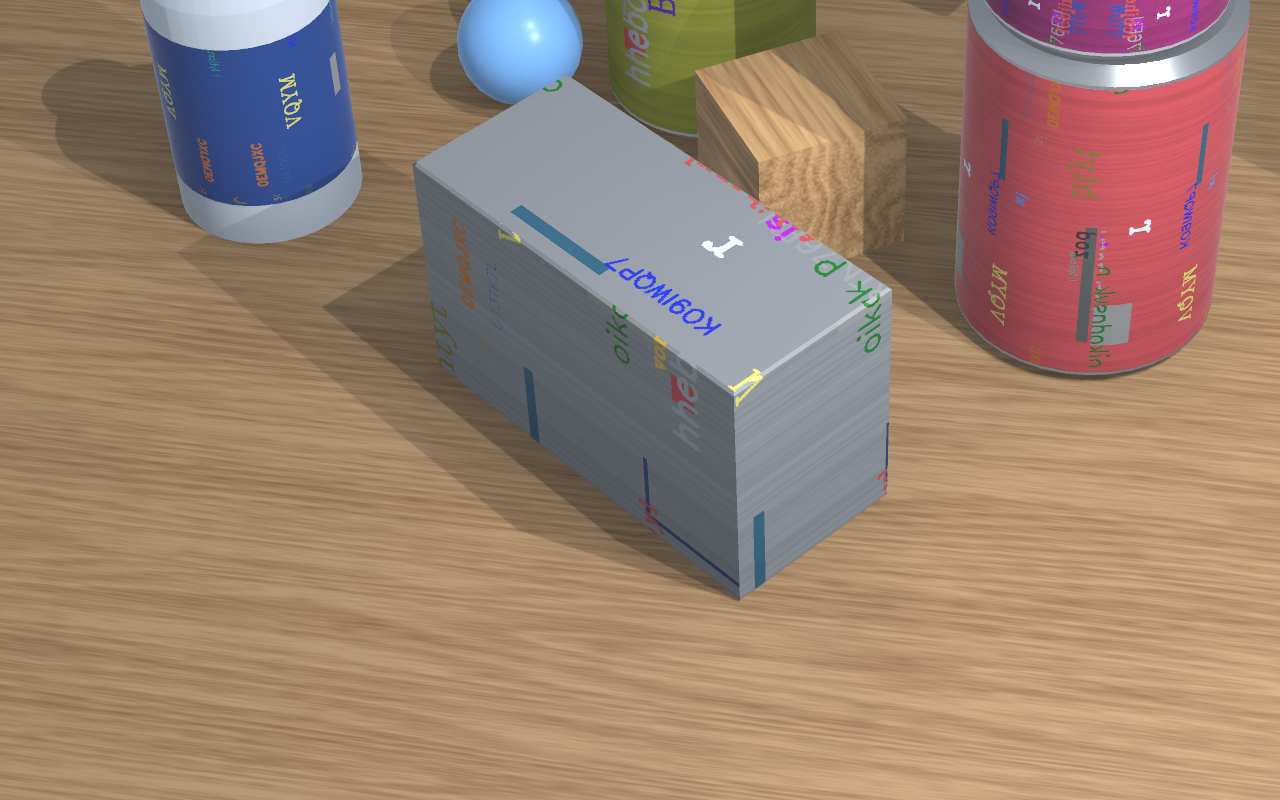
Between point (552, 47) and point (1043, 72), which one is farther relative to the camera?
point (552, 47)

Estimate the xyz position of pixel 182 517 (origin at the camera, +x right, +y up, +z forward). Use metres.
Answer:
(-0.126, -0.032, 0.754)

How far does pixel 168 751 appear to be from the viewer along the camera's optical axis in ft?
2.282

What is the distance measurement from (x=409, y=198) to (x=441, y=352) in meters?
0.079

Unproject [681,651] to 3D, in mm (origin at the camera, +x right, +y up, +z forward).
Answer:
(11, -65, 711)

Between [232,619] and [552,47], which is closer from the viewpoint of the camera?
[232,619]

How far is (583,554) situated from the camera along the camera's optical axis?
0.737 m

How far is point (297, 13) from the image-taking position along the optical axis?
78.6 cm

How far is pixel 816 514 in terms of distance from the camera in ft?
2.384

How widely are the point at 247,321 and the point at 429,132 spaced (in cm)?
9.9

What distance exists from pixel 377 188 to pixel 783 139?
0.140 m

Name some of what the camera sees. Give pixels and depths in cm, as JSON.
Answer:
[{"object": "can", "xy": [1093, 194], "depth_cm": 72.6}, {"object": "box", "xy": [658, 331], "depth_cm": 68.7}]

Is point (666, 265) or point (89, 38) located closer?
point (666, 265)

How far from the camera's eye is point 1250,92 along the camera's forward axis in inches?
34.09

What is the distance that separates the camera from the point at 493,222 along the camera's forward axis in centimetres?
72.1

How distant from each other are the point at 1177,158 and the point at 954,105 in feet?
0.508

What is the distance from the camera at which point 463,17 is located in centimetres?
86.2

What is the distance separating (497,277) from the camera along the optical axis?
2.411 feet
